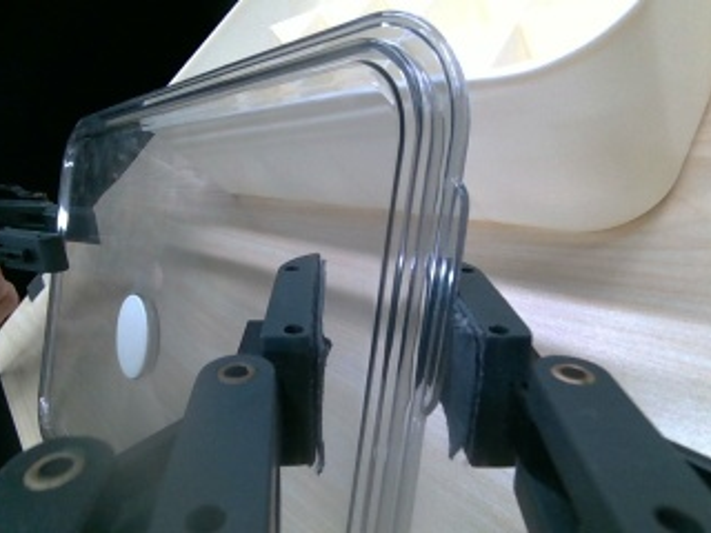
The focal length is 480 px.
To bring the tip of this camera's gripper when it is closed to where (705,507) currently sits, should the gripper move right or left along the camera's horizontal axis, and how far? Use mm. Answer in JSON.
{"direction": "right", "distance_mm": 31}

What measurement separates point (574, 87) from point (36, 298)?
0.53 m

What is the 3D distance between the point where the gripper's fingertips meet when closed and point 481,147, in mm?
68

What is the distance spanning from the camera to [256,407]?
62mm

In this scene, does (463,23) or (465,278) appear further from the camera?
(463,23)

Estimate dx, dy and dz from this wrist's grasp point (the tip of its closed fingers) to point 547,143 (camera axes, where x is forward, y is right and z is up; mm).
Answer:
(25, 50, 41)

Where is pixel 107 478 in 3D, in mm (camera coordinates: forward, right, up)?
(54, -29, -25)

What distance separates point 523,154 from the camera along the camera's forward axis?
14.5 centimetres

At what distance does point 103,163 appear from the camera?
287 mm

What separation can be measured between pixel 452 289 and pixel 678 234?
105mm

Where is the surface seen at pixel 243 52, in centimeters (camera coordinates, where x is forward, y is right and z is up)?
(34.5, -8.2, 15.6)

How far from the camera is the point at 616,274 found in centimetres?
15.8

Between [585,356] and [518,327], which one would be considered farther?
[585,356]

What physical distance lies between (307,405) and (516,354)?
0.109ft

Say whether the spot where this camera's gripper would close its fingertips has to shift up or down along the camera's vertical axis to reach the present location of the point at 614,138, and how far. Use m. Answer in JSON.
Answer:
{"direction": "up", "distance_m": 0.041}

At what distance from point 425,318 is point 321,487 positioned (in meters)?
0.11

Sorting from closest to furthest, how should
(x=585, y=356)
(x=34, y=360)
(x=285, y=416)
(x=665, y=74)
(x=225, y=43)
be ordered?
(x=285, y=416)
(x=665, y=74)
(x=585, y=356)
(x=225, y=43)
(x=34, y=360)

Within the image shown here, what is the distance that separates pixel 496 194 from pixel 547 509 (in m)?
0.12

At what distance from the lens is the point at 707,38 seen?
0.493ft

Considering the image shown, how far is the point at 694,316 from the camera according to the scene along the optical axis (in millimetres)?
139

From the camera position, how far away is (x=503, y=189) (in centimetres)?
16.6

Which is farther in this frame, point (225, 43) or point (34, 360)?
point (34, 360)

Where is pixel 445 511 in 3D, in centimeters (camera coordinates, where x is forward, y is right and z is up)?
(14.4, 2.7, -7.3)

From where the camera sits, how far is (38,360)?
1.282 feet

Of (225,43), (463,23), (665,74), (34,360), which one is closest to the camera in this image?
(665,74)

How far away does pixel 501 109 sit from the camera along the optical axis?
132mm
